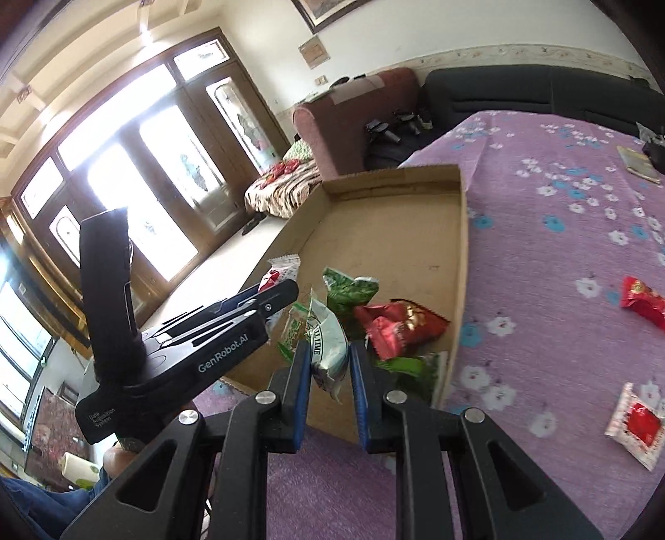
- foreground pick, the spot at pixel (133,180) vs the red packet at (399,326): the red packet at (399,326)
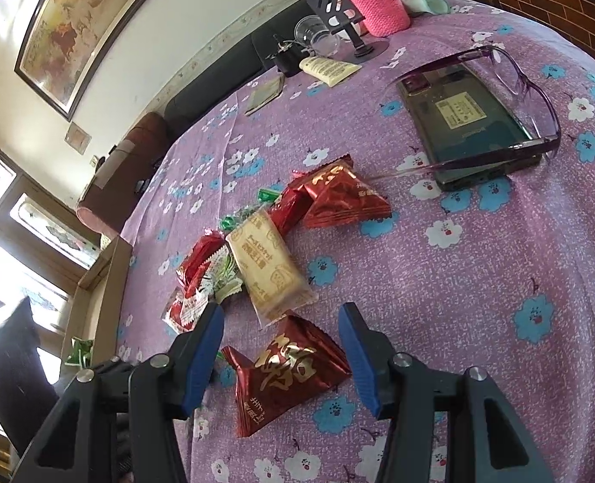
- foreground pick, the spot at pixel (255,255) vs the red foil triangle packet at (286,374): the red foil triangle packet at (286,374)
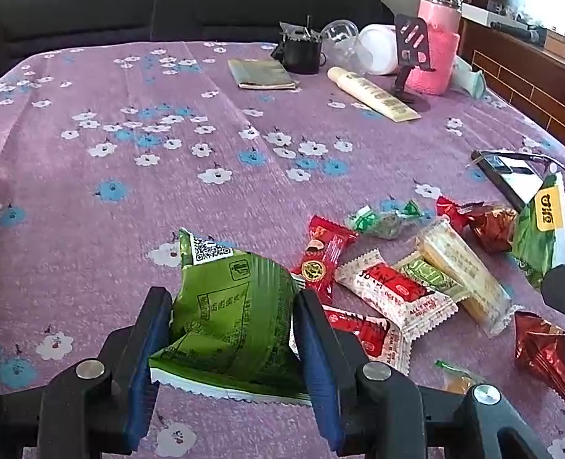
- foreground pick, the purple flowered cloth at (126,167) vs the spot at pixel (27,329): the spot at pixel (27,329)
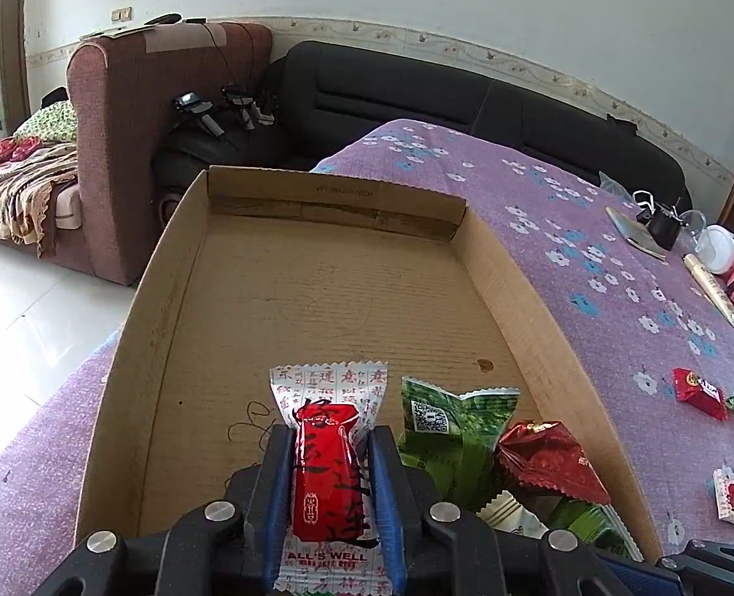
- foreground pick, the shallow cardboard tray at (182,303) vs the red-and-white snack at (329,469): the red-and-white snack
